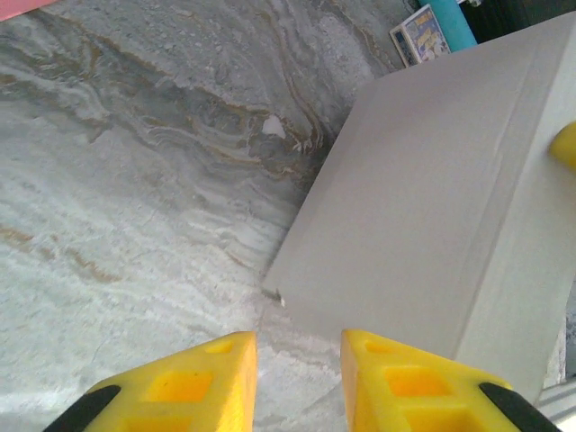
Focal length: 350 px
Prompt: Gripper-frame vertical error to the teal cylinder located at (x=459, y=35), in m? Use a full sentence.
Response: The TCP, moving up or down in the gripper's own frame to center on the teal cylinder located at (x=459, y=35), needs to go 0.086 meters up.

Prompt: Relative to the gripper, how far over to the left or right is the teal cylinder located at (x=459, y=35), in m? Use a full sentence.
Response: The lateral shift required before the jaws line up with the teal cylinder located at (x=459, y=35) is 0.180 meters to the right.

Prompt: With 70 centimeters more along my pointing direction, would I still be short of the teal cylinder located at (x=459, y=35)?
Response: No.

